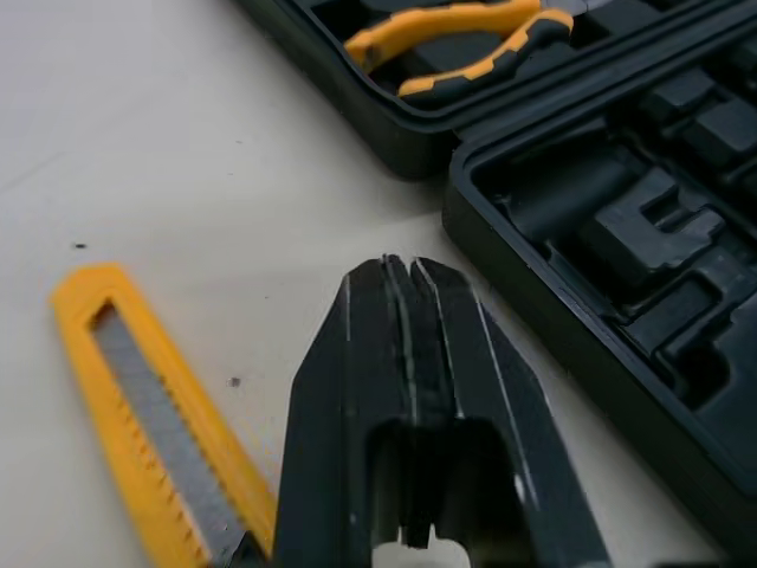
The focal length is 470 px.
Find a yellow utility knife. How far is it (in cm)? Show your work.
Position in the image: (154, 432)
Opposite edges: (101, 446), (208, 395)
Apparent size = sqrt((208 - 101)**2 + (446 - 395)**2) = 119 px
Real size ~ 3.0 cm
Distance = focal length * real size / apparent size = 470 * 3.0 / 119 = 11.8 cm
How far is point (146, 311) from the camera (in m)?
0.14
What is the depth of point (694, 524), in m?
0.11
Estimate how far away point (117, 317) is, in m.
0.14
